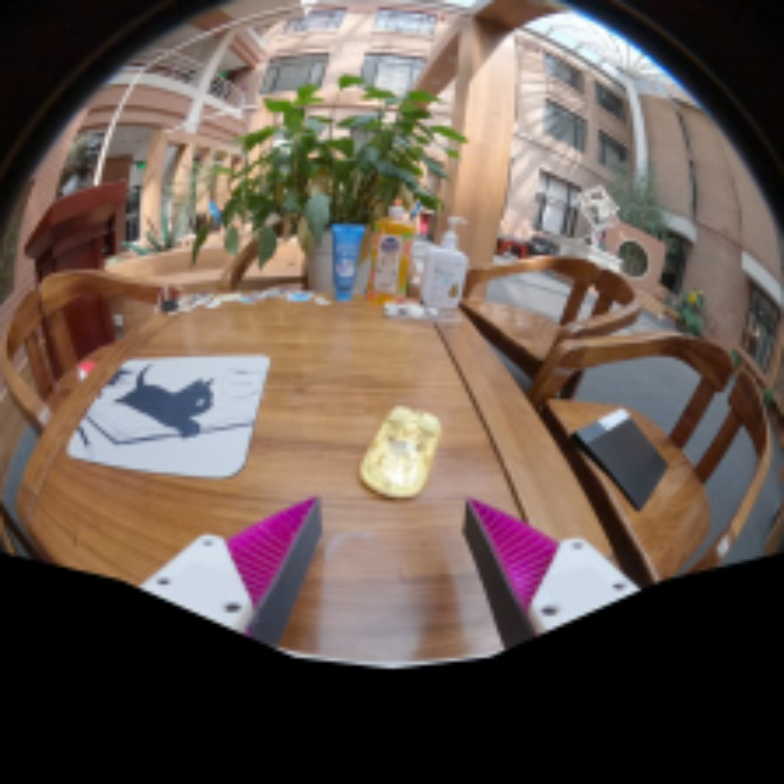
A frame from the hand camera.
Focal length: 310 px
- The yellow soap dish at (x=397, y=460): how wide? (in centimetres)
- 5.7 cm.
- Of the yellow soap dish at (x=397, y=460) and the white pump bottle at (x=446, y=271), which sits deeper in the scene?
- The white pump bottle.
